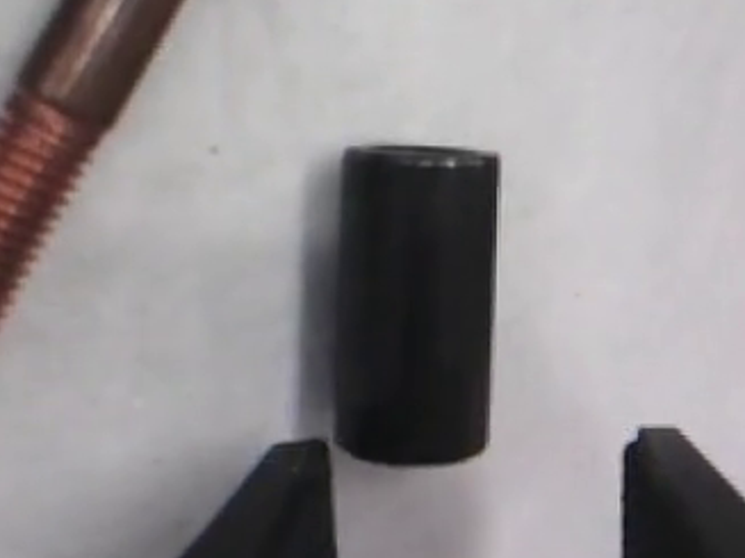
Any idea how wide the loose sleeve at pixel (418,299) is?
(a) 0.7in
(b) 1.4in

a

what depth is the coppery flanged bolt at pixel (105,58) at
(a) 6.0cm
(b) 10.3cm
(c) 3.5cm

b

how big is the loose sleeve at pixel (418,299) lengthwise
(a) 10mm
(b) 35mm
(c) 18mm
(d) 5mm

b

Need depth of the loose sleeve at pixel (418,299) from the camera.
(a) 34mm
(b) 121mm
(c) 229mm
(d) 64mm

b

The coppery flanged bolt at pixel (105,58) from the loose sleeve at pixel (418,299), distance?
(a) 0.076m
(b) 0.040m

b

